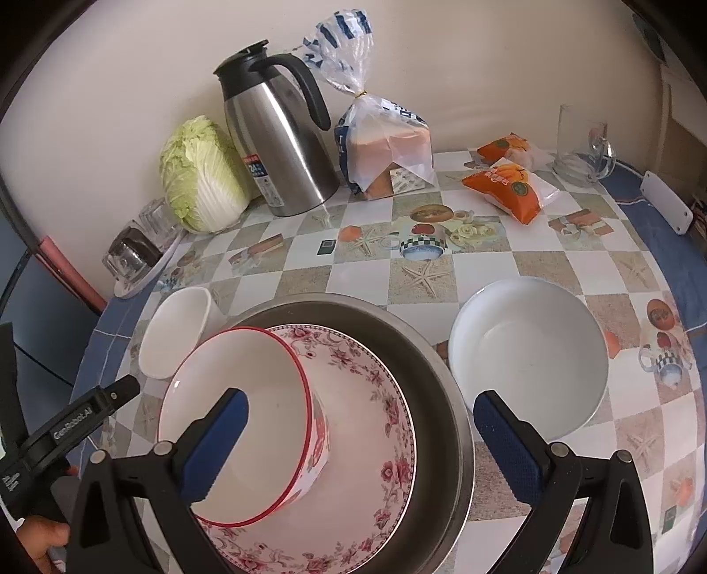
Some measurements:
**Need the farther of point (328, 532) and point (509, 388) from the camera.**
point (509, 388)

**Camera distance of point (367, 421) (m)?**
0.164

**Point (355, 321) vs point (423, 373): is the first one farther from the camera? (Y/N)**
Y

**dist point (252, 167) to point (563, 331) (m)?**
0.416

